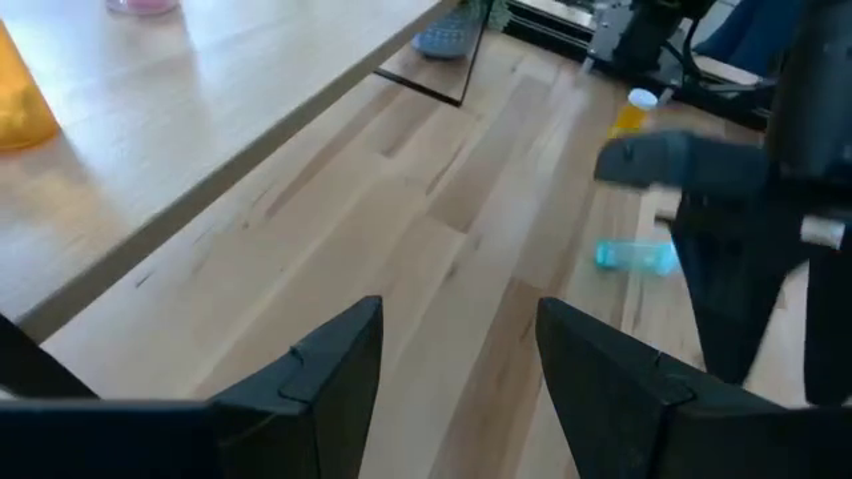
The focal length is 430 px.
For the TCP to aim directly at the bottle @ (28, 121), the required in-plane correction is 0.13 m to the left and 0.05 m up.
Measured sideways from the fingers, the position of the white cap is 0.20 m to the right.
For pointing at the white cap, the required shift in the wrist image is up.
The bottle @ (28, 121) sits 0.13 m from the camera.
